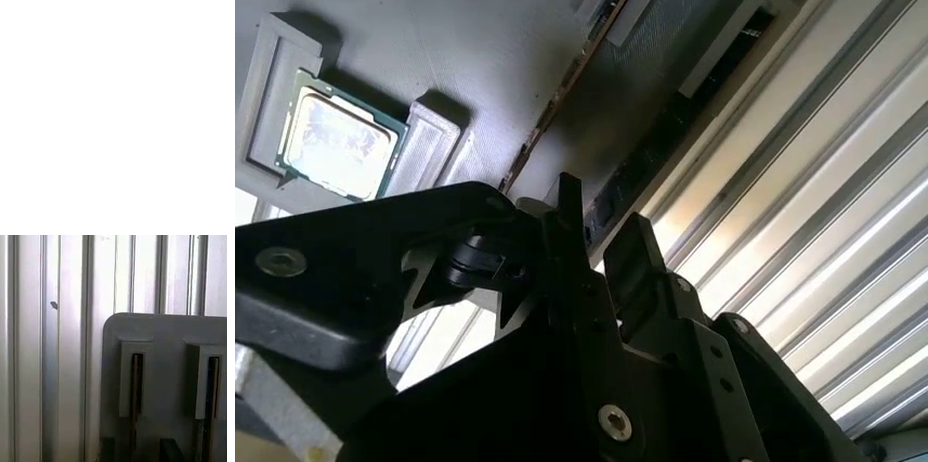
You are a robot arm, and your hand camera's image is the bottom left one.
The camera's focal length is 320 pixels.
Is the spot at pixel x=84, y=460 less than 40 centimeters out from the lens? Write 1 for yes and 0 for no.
1
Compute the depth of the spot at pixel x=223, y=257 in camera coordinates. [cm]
17.6 centimeters from the camera.
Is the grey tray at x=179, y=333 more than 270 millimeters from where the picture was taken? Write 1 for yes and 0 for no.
0
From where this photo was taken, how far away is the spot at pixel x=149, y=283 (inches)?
About 6.9 inches.
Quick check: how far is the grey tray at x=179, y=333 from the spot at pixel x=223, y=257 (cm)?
They're about 5.0 centimeters apart.
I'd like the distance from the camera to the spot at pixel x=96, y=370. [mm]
Approximately 177 millimeters.
